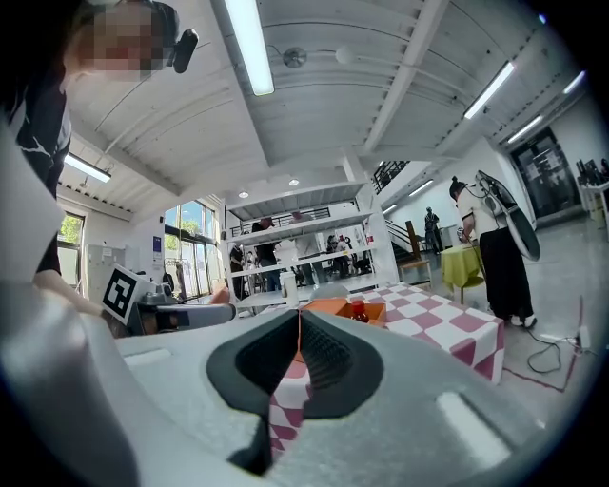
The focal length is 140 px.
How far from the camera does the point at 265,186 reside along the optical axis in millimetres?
7339

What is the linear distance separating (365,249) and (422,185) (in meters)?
4.108

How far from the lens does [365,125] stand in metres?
1.852

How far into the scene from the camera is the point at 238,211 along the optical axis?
186.9cm

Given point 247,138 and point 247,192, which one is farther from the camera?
point 247,192

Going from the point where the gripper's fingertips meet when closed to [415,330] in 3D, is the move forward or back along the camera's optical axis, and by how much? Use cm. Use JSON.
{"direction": "forward", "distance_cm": 16.1}

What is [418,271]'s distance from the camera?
10.349 feet

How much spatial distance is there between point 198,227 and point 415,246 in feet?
26.769

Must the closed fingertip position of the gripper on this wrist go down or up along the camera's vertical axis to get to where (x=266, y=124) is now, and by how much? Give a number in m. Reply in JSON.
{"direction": "up", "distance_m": 1.661}

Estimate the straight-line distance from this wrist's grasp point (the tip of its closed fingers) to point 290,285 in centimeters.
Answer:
67.0

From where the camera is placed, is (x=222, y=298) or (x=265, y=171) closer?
(x=222, y=298)

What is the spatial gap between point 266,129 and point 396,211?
18.132 ft

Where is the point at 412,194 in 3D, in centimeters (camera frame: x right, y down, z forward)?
(380.3, -158.4, 410.3)

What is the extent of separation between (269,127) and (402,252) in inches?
202.80

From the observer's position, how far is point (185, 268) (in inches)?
168.10

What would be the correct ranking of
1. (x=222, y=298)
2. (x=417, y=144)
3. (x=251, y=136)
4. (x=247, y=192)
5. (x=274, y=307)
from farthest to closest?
(x=247, y=192) > (x=417, y=144) > (x=251, y=136) > (x=222, y=298) > (x=274, y=307)

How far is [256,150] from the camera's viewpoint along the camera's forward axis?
6.781 feet

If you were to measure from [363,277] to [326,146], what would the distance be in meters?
2.278

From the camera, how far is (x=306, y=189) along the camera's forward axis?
5.625ft

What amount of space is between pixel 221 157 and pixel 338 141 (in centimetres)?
200.3

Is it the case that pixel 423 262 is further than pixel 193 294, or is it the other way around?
pixel 193 294

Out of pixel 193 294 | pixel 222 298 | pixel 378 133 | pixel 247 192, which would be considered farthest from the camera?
pixel 247 192

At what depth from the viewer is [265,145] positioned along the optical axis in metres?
2.002

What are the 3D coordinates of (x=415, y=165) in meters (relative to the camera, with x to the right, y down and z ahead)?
(3.068, -2.020, 3.028)

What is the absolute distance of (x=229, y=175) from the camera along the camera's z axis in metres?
2.314

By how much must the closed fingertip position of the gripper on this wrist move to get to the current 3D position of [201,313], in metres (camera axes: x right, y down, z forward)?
(-0.124, 0.042, 0.046)

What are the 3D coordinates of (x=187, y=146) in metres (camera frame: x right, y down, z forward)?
(-1.657, -1.363, 1.534)
